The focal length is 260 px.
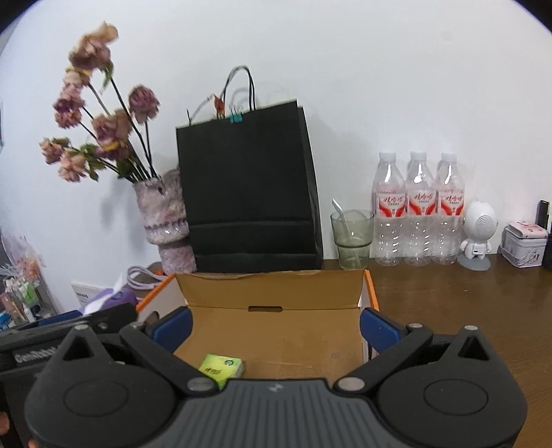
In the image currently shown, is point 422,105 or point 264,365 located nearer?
point 264,365

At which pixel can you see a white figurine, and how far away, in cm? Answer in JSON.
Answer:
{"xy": [478, 234], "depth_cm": 39.0}

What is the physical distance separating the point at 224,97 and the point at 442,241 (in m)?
0.534

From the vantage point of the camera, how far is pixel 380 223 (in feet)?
1.511

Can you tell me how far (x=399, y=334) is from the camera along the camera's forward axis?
92 millimetres

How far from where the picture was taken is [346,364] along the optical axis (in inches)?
11.31

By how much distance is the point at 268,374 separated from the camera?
0.956 feet

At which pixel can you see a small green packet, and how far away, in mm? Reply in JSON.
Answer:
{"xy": [222, 368], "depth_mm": 281}

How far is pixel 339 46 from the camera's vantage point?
0.374 m

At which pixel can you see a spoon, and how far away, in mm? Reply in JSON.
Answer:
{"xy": [339, 208], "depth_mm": 518}

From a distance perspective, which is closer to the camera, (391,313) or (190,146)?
(391,313)

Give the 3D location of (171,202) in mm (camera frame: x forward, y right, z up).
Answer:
(506, -224, 98)

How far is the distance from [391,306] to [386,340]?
30.8cm

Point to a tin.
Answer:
[524,244]

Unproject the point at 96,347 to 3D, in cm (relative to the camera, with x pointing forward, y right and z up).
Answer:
(6.3, -5.8, -3.2)

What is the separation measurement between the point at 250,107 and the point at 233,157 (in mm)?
135

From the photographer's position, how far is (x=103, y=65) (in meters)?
0.253

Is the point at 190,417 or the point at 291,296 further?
the point at 291,296

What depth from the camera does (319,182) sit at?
20.13 inches

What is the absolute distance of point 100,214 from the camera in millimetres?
733

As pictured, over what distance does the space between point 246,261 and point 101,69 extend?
0.447 metres
